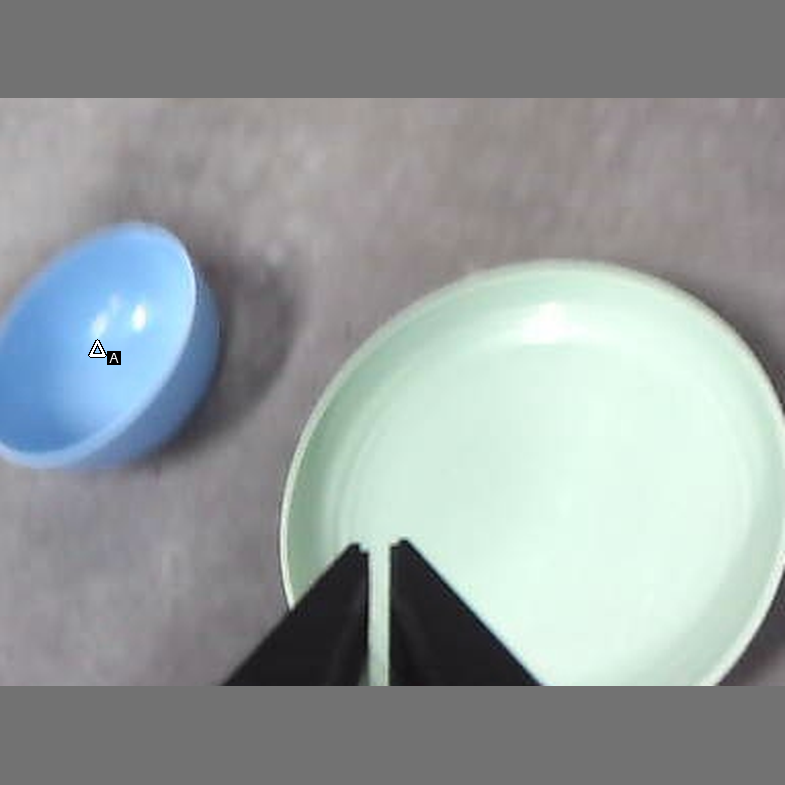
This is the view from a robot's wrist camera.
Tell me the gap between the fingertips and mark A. 429 mm
